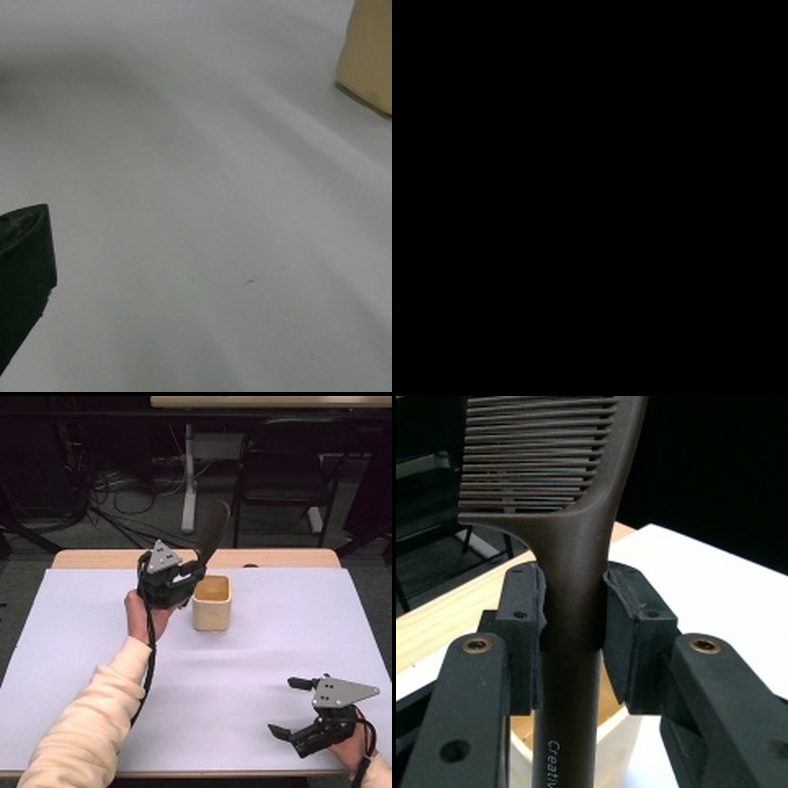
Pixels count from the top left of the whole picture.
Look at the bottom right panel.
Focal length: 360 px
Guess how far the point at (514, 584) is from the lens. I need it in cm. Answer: About 9.2cm from the camera.
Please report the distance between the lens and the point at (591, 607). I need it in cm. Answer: Roughly 10.0cm.
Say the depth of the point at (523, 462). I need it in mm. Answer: Roughly 96mm from the viewpoint.
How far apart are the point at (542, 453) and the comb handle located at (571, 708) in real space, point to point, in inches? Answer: They're about 2.8in apart.
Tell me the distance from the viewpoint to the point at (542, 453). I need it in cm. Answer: The point at (542, 453) sits about 9.5cm away.
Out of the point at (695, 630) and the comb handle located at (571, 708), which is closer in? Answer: That would be the comb handle located at (571, 708).
